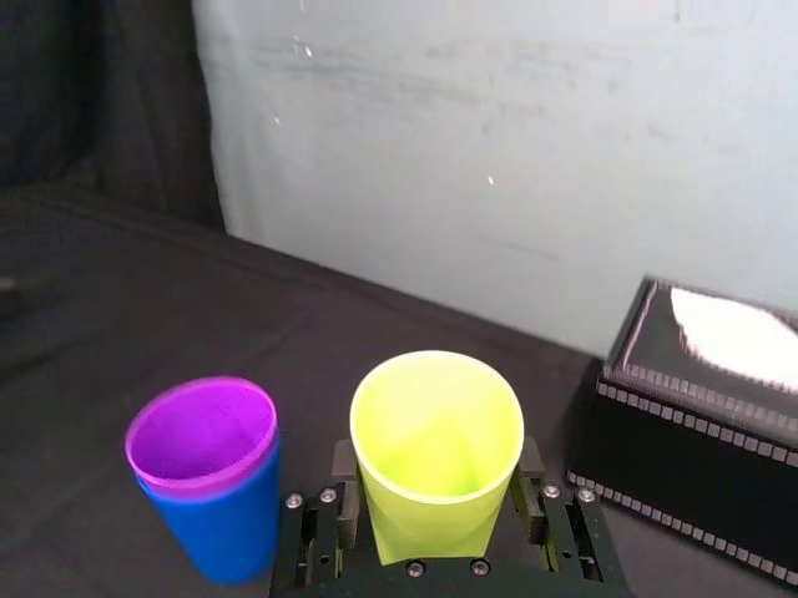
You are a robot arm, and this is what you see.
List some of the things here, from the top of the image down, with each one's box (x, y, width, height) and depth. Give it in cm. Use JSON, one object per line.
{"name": "black box", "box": [569, 279, 229, 308], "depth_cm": 24.5}
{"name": "blue plastic cup", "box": [126, 377, 155, 206], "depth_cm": 25.3}
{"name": "purple plastic cup", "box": [125, 377, 154, 123], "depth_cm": 25.0}

